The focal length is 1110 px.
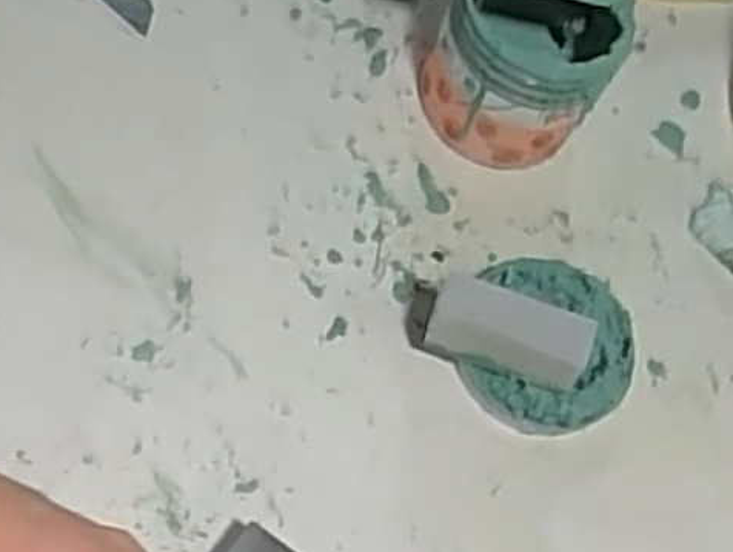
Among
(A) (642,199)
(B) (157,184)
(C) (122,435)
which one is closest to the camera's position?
(C) (122,435)

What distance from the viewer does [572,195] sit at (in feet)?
1.86

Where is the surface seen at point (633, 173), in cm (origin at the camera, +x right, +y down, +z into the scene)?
(13.6, -5.0, 58.1)

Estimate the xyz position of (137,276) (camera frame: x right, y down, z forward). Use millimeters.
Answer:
(-100, 1, 490)

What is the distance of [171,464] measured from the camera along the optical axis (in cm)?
45.9

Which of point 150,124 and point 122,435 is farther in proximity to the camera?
point 150,124

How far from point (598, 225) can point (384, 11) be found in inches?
6.01

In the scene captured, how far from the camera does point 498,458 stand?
1.624 ft

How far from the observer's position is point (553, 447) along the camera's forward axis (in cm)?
50.4

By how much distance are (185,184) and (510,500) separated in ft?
0.67

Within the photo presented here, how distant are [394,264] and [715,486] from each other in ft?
0.59

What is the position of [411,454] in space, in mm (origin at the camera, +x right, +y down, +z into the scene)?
(20, 79, 489)

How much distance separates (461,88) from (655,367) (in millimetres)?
160

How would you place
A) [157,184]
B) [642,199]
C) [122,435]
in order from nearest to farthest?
[122,435], [157,184], [642,199]

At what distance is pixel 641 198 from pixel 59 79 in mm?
288

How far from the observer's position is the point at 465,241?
1.771 feet

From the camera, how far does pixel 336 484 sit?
475mm

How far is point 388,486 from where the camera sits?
0.48 meters

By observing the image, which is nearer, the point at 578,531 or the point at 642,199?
the point at 578,531

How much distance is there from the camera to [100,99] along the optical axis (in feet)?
1.72

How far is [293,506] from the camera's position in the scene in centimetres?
46.5

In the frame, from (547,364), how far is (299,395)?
10.8 centimetres

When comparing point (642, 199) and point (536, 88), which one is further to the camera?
point (642, 199)
